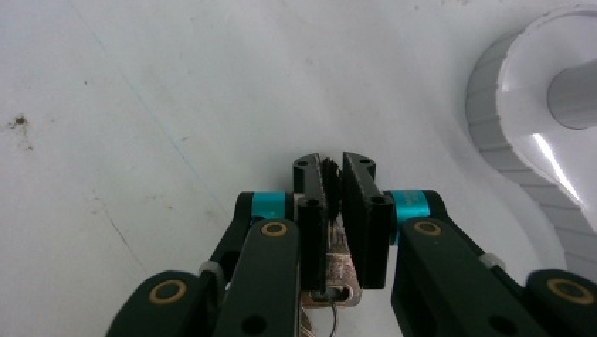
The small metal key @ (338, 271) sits 87 millimeters from the camera.
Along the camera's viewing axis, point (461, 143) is 110 millimeters out.
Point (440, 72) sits 109 millimeters from the camera.
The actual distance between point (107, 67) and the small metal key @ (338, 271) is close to 104 millimeters.
